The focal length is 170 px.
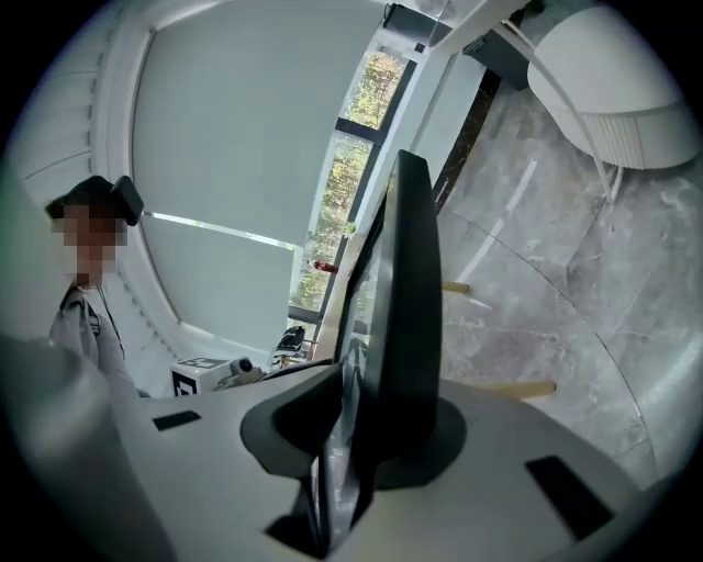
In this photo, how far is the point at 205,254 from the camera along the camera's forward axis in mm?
1187

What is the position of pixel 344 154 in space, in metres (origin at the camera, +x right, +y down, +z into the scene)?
(-0.065, -0.853, 0.938)

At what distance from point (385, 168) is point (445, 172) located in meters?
0.311

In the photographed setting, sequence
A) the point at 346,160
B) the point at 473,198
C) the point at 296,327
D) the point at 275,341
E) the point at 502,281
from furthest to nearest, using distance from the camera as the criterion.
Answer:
the point at 275,341 > the point at 296,327 > the point at 346,160 > the point at 473,198 > the point at 502,281

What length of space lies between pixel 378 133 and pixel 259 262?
1.259 meters

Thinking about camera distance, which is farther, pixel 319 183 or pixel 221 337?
pixel 221 337

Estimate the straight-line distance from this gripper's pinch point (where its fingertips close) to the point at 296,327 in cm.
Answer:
155.3

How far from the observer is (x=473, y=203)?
56.3 centimetres

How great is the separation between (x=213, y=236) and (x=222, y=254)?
16.8 centimetres

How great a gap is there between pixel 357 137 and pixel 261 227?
2.887 feet

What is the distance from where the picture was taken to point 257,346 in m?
2.084

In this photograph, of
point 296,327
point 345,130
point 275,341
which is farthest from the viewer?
point 275,341

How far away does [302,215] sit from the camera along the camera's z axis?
1.041 meters

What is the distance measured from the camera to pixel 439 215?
79.5cm

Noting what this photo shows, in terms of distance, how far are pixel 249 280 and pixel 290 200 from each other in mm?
843

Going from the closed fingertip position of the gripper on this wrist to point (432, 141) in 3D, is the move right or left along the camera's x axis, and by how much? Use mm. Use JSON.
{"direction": "right", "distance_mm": 376}

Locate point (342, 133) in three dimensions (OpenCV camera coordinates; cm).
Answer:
(-7.3, -91.5, 81.1)

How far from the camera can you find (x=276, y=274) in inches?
52.61

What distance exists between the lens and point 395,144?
0.625m

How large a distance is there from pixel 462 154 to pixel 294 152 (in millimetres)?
913

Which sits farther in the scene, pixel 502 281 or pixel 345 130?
pixel 345 130

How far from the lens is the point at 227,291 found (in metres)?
1.452

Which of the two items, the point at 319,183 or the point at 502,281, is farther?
the point at 319,183

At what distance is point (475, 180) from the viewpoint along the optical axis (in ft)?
1.833

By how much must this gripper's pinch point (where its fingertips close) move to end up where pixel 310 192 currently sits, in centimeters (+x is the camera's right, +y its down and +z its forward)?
(-26.8, -62.0, 84.3)

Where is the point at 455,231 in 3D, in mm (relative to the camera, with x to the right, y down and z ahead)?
(452, -233, 660)

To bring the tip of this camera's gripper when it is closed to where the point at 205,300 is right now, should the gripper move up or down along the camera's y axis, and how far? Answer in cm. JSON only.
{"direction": "down", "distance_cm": 14.6}
